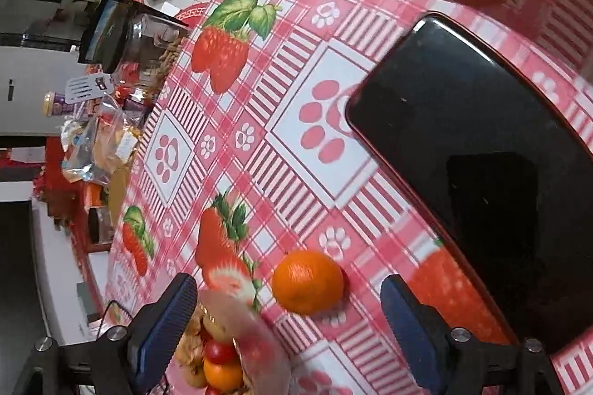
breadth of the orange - 4.0 cm.
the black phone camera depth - 9.1 cm.
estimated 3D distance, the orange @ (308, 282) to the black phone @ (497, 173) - 10.0 cm.
